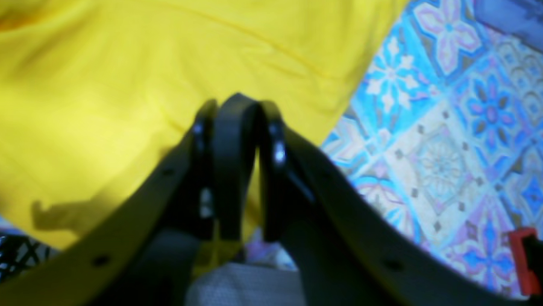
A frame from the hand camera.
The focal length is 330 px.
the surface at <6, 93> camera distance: 15.0 cm.
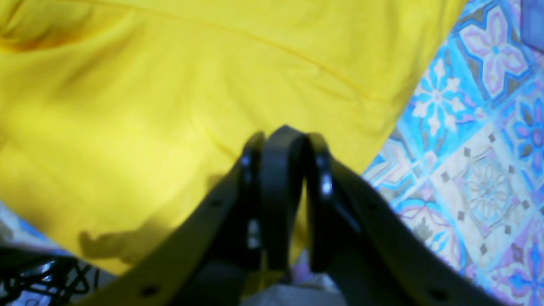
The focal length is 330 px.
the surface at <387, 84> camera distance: 24.5 cm.
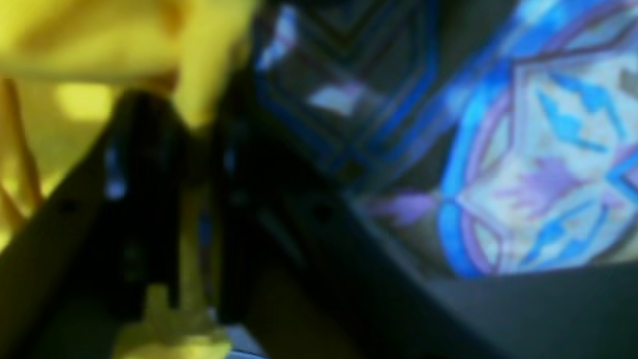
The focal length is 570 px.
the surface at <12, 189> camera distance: 10.3 cm.
